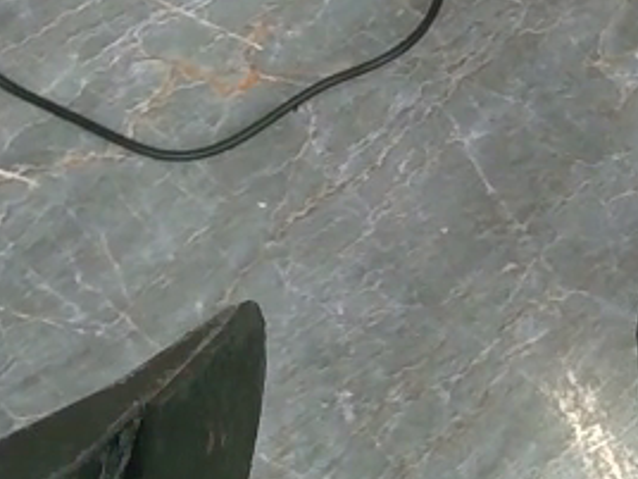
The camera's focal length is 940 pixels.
Query: how far apart pixel (41, 392) and pixel (282, 458)
1: 16.7 cm
2: 8.0 cm
Result: 2: 8.0 cm
Query: how far apart pixel (529, 208) and pixel (124, 306)
1: 14.1 cm
2: 43.3 cm
3: 29.8 cm
4: 20.5 cm
Result: 1: 14.1 cm
Query: how far apart pixel (329, 363) and pixel (165, 144)
1: 16.5 cm
2: 29.1 cm
3: 9.4 cm
4: 51.0 cm
Result: 3: 9.4 cm
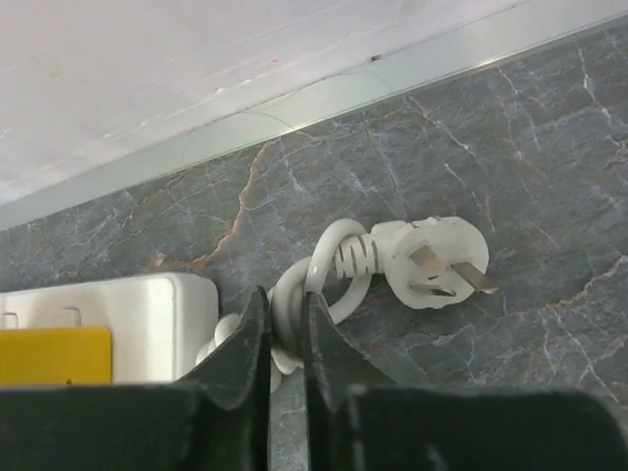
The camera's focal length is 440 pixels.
Query: how far apart pixel (571, 181) and pixel (580, 32)
1: 5.5 cm
2: 9.0 cm
Result: 1: 5.5 cm
Query: how far apart pixel (97, 311) and pixel (120, 79)
1: 44.2 cm
2: 10.2 cm
3: 91.8 cm
4: 21.3 cm
Result: 2: 10.2 cm
Query: how far apart pixel (314, 142) and pixel (617, 309)
1: 12.6 cm
2: 21.8 cm
Result: 1: 12.6 cm
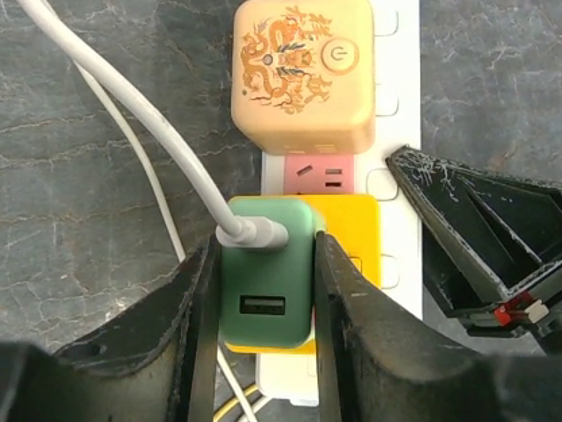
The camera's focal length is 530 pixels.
Query: how far apart pixel (391, 286) and pixel (414, 231)
1: 5.2 cm
2: 2.8 cm
3: 9.8 cm
4: 1.5 cm
Result: 2: 2.8 cm
Query: how far apart pixel (22, 256) and pixel (223, 290)
1: 6.5 cm
2: 54.7 cm
3: 13.3 cm
4: 26.9 cm
Result: 3: 13.3 cm
Query: how far apart pixel (543, 275) and pixel (35, 142)
1: 59.7 cm
2: 23.0 cm
3: 14.2 cm
4: 37.0 cm
Result: 2: 23.0 cm
